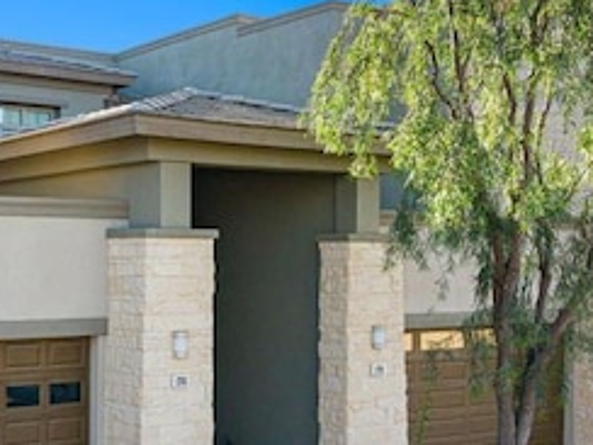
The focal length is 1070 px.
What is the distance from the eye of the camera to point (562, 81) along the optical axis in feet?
34.6

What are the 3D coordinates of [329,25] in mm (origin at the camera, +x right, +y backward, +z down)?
(481, -17998, -3147)

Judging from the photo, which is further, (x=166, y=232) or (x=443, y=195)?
(x=166, y=232)

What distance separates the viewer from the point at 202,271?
1248 cm

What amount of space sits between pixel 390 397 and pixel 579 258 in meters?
4.10

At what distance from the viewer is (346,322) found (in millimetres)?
13857

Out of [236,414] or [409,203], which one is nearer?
[409,203]

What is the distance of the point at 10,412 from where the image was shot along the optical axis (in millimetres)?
11957

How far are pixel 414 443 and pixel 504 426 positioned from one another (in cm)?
479

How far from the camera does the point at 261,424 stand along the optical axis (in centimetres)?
1562

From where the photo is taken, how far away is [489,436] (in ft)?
55.3

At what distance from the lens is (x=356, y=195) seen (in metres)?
14.1

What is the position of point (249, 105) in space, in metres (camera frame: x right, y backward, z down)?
(-0.65, -14.46, -1.53)

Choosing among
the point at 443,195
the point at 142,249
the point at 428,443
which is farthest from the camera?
the point at 428,443

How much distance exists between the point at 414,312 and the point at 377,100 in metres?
5.34

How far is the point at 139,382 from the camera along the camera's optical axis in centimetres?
1189

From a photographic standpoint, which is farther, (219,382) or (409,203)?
(219,382)

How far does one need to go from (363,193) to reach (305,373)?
8.54 feet

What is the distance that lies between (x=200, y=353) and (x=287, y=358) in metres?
2.90

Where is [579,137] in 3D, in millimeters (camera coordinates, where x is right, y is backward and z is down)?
(2708, -11067, -793)

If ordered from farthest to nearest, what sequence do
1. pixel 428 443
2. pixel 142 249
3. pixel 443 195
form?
pixel 428 443, pixel 142 249, pixel 443 195

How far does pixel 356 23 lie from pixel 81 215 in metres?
3.83

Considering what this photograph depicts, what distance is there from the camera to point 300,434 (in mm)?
14851
